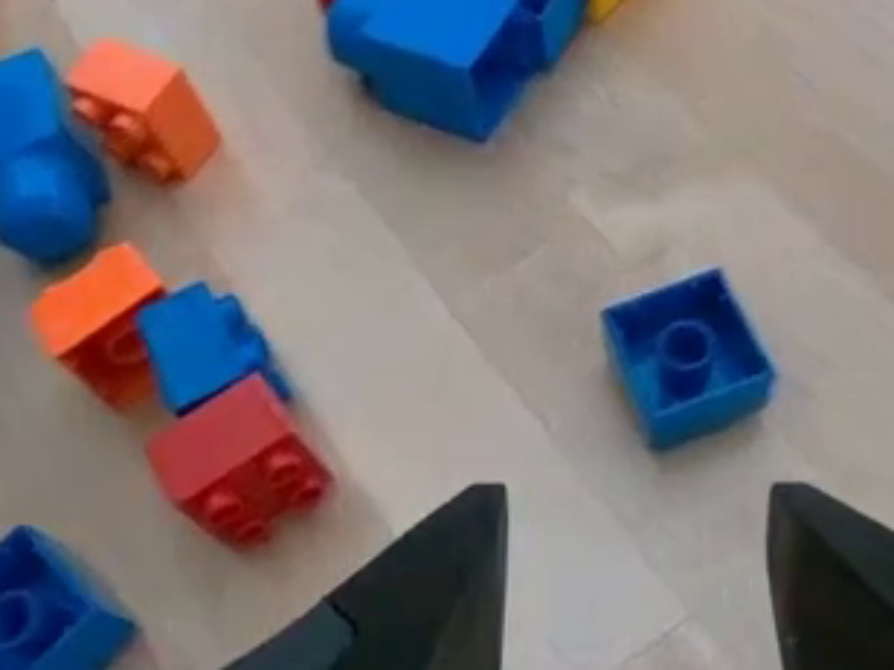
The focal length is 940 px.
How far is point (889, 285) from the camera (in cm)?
25.1
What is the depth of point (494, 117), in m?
0.28
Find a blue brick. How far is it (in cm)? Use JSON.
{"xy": [695, 366], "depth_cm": 21.9}
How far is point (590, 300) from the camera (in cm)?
25.9
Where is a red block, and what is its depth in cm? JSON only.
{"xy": [242, 471], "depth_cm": 21.2}
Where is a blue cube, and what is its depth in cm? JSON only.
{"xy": [24, 160], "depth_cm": 26.3}
